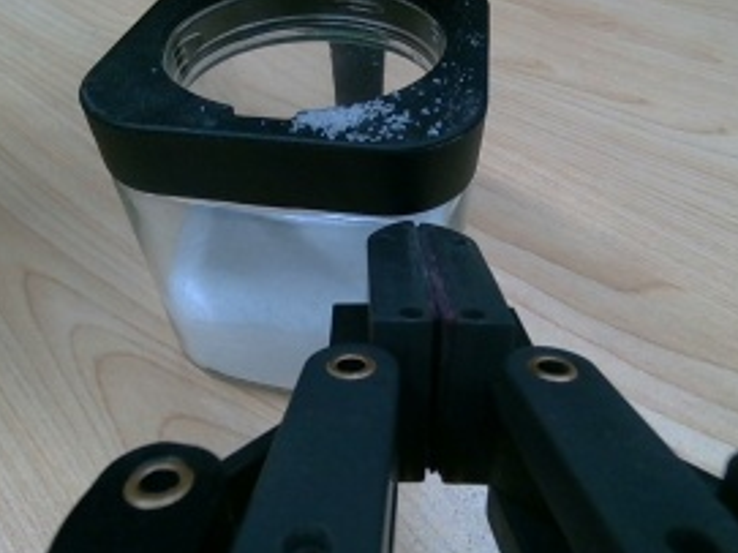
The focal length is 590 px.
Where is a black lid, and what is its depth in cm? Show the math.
Position in the image: (186, 151)
Edge pixels: (85, 79), (485, 96)
Size in pixels = √((485 - 85)² + (96 - 79)²) = 400 px
True size ≈ 7.1 cm
Depth = focal length · true size / size in pixels = 590 · 7.1 / 400 = 10.5 cm
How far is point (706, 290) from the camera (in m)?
0.178
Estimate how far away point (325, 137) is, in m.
0.093
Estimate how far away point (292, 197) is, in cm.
10.1
